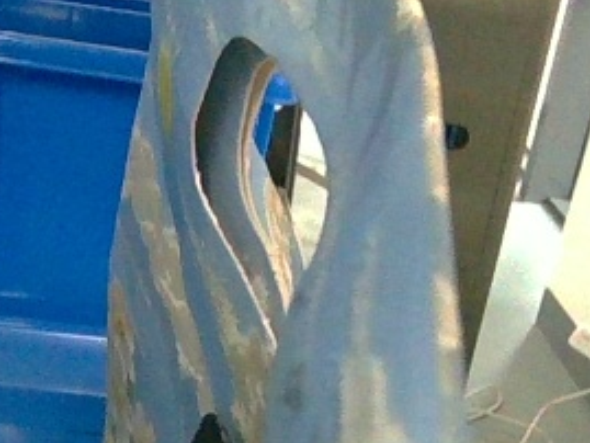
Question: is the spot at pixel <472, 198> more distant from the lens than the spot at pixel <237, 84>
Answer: yes

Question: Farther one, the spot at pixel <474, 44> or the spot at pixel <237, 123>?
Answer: the spot at pixel <474, 44>

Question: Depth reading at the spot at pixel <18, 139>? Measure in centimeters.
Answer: 43.0 centimetres

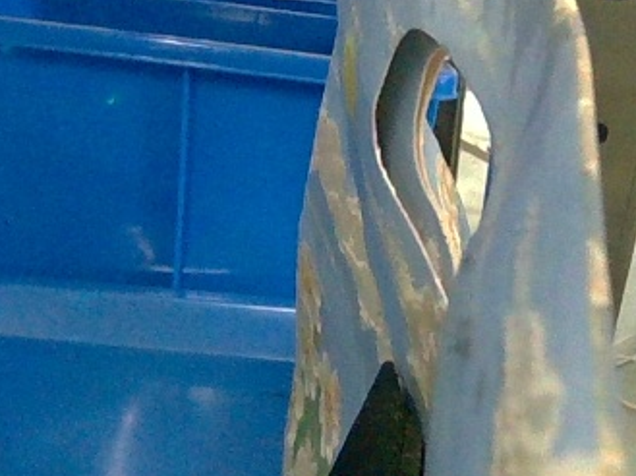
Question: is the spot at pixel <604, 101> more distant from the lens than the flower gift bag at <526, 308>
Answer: yes

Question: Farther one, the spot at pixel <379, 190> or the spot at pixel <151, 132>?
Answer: the spot at pixel <151, 132>

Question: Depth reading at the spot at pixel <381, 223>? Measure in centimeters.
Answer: 10.1 centimetres

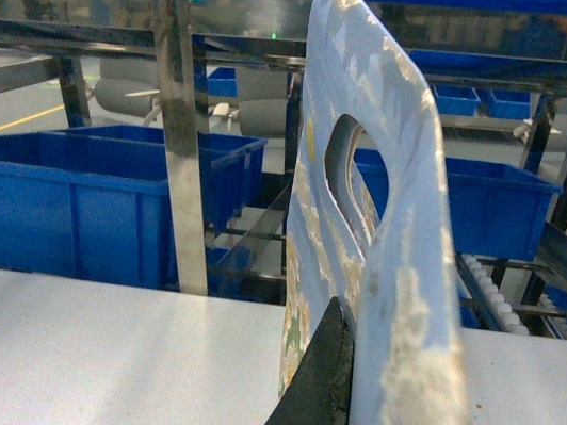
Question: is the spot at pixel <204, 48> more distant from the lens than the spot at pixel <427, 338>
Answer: yes

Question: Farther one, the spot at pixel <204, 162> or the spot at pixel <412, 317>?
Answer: the spot at pixel <204, 162>

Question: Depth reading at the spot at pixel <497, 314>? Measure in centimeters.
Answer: 66.2 centimetres

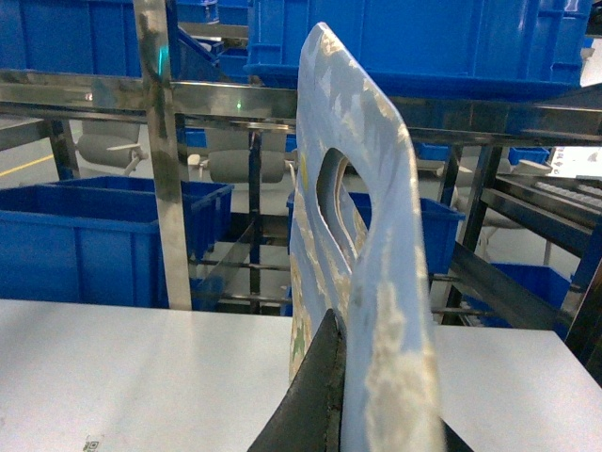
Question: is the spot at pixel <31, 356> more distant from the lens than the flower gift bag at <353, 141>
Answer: yes

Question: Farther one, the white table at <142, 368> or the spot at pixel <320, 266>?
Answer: the white table at <142, 368>

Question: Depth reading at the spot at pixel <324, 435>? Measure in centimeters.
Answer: 5.7 centimetres

